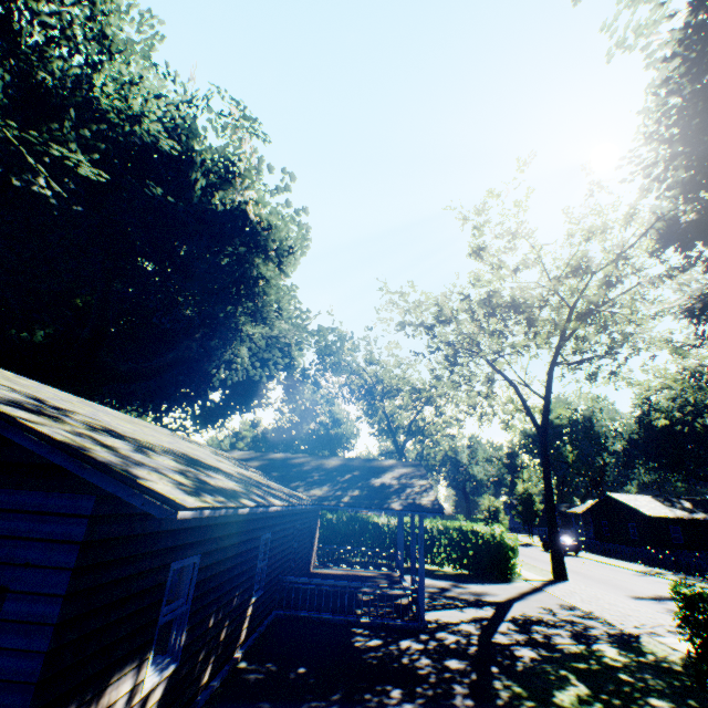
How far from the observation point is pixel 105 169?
1562cm

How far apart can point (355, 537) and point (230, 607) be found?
18.2m

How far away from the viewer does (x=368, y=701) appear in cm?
720

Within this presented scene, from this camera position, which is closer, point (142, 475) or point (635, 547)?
point (142, 475)

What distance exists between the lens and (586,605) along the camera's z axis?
53.3 feet

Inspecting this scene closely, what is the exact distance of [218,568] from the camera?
7.23 metres

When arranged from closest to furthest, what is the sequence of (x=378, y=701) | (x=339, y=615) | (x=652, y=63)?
(x=378, y=701), (x=339, y=615), (x=652, y=63)

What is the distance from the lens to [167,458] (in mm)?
5820

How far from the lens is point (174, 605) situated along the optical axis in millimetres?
11930

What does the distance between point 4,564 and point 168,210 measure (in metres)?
15.9

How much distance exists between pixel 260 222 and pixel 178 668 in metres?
17.7

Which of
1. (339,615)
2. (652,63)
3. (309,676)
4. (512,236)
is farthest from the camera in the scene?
(512,236)

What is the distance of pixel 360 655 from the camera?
9344mm

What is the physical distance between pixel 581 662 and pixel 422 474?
25.6 ft

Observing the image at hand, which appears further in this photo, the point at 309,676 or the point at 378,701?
the point at 309,676

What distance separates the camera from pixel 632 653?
10.9 meters

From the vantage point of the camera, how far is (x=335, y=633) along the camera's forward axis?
10781mm

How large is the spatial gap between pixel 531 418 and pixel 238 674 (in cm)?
2401

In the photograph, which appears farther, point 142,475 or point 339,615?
point 339,615

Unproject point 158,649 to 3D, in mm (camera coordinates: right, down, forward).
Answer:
(-4736, 7177, 8586)

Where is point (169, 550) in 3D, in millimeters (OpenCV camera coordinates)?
(-2813, 2999, 5406)

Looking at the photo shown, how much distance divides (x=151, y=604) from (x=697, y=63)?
66.6ft

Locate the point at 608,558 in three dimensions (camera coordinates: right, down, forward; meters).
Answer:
(26.18, 20.95, 36.34)
